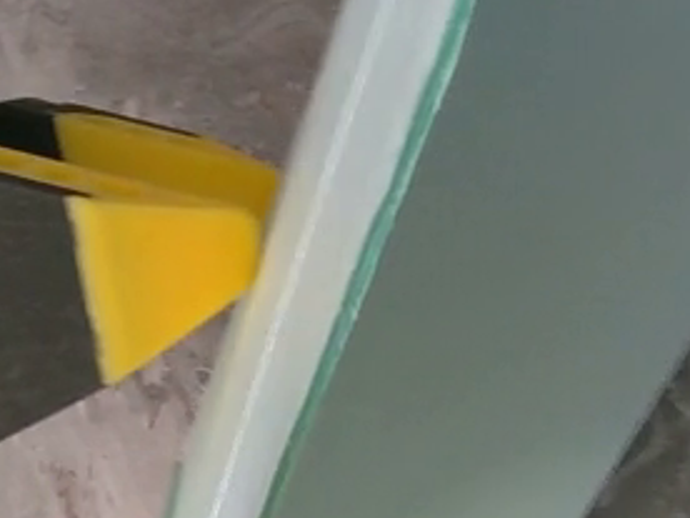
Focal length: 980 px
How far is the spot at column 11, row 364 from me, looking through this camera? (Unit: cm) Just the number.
17.6

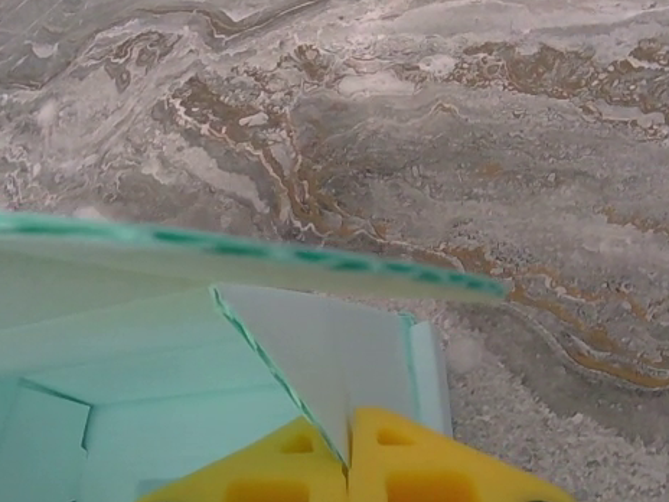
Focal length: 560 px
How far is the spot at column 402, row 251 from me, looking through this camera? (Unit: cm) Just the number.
21.8

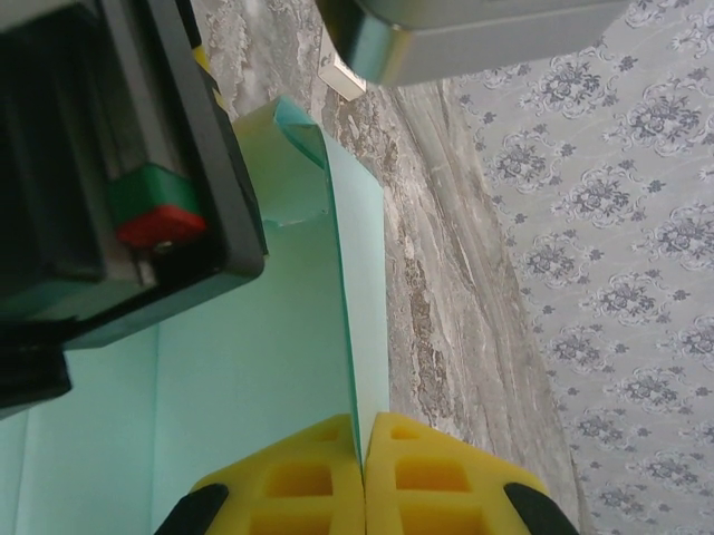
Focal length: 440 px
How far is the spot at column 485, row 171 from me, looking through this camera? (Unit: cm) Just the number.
47.4

